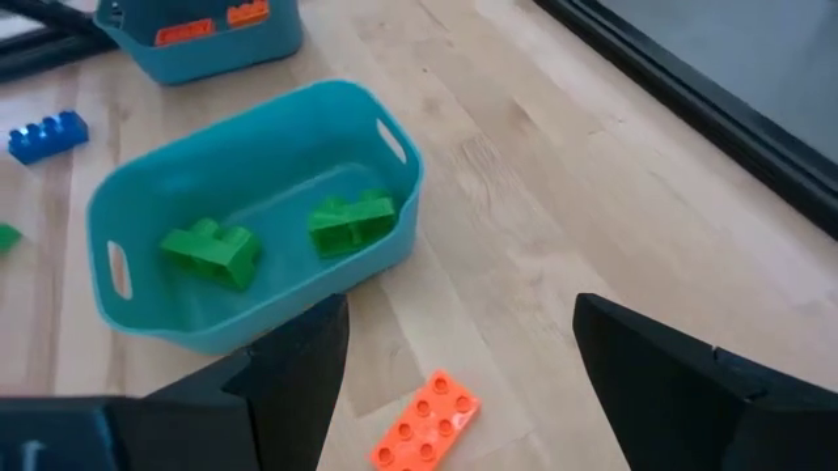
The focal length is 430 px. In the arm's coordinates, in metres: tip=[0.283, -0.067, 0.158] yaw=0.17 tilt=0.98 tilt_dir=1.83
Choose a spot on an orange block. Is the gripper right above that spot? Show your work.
Orange block: pixel (426, 421)
Where the gripper would land: (476, 438)
Gap right in the picture: about -0.027 m
Gap up in the picture: about 0.006 m
Picture right, in the arm's axes = (cos(yaw), sin(yaw)) = (cos(0.17), sin(0.17)) = (0.986, 0.169)
Picture up, in the arm's axes = (-sin(yaw), cos(yaw)) = (-0.169, 0.986)
Move = gap right * picture right + gap up * picture up = -0.027 * (0.986, 0.169) + 0.006 * (-0.169, 0.986) = (-0.028, 0.001) m
New position = tip + move = (0.283, -0.067) + (-0.028, 0.001) = (0.255, -0.066) m
Distance to move = sqrt((-0.028)^2 + 0.001^2) = 0.028 m
Lined up (within 0.02 m)? 0.028 >= 0.02, so no
